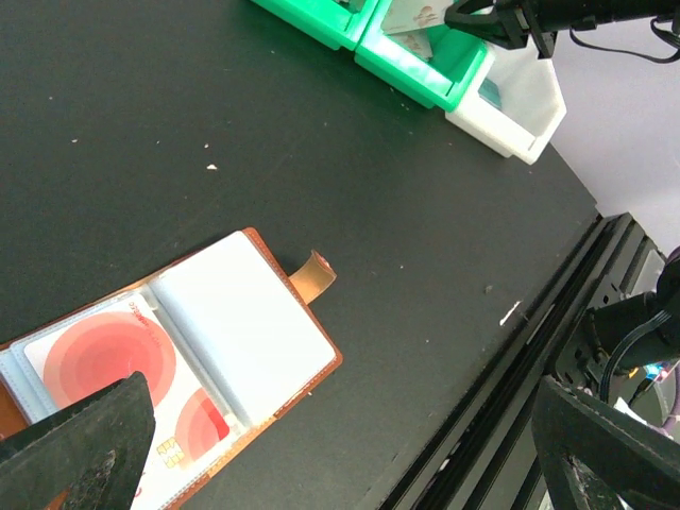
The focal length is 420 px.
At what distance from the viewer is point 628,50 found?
1.798ft

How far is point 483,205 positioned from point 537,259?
80 mm

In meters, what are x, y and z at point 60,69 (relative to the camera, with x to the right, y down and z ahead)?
(-0.175, -0.117, 0.256)

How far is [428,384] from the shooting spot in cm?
29.1

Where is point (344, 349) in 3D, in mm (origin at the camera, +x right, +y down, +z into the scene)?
(3, 59, 269)

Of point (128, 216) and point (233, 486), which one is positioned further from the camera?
point (128, 216)

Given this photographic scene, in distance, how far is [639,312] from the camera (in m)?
0.363

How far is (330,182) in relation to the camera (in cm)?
33.1

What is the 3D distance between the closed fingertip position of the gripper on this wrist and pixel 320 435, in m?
0.157

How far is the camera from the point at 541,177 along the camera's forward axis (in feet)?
1.715

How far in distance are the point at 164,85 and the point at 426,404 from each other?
28.7 cm

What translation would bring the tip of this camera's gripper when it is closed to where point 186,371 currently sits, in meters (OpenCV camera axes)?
(-0.077, 0.024, 0.111)

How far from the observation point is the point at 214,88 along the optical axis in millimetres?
313

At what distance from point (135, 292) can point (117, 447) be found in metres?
0.148

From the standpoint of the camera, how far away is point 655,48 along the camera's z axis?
20.91 inches

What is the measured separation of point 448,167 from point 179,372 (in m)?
0.327

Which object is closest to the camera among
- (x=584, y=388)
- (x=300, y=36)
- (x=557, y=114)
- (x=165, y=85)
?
(x=165, y=85)

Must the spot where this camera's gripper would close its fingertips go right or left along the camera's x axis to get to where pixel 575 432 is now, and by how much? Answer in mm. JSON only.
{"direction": "right", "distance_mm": 44}

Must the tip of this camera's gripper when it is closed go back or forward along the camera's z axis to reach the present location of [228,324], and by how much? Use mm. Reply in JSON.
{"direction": "forward", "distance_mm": 128}

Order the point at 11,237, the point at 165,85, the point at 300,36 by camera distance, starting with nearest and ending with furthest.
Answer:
the point at 11,237 < the point at 165,85 < the point at 300,36

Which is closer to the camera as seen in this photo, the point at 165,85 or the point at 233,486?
the point at 233,486

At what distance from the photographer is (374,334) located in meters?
0.286

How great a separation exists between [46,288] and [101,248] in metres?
0.033

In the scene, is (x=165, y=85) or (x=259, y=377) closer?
(x=259, y=377)

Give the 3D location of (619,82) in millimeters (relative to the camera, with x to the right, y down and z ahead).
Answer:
(385, -241, 566)

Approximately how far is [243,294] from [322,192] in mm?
119

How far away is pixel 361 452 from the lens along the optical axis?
244mm
